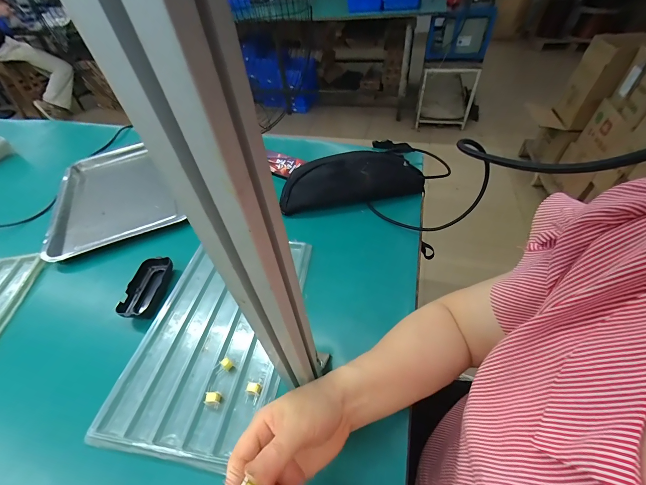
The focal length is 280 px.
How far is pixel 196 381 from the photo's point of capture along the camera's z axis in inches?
14.37

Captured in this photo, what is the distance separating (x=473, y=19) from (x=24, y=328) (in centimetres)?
248.3

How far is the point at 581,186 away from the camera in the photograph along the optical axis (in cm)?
145.3

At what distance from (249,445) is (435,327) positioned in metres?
0.223

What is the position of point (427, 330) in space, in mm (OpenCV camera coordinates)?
(118, 100, 319)

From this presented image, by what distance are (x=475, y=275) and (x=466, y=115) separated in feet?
4.747

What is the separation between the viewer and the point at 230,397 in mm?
348

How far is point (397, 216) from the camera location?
570mm

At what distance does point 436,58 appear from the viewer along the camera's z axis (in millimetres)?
1939

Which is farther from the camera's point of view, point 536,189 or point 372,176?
point 536,189

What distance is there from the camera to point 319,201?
54.3 cm

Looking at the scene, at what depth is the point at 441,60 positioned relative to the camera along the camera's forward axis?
1.963m

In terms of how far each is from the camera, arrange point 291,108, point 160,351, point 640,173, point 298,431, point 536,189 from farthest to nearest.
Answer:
point 291,108 > point 536,189 > point 640,173 > point 160,351 > point 298,431

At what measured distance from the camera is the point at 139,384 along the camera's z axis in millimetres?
369

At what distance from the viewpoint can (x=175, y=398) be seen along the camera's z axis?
36.1 cm

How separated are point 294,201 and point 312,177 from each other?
2.26 inches

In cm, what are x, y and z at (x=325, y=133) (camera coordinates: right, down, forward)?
(2.0, -98.7, 254.0)

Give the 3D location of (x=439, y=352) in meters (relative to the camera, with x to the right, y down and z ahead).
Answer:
(0.125, 0.118, 0.302)

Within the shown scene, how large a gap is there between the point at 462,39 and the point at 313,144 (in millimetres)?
1885

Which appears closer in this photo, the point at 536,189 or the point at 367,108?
the point at 536,189

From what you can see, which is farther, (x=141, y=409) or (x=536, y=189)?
(x=536, y=189)

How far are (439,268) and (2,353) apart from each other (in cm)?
138.9

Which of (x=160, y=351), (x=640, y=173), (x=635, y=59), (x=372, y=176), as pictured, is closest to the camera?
(x=160, y=351)
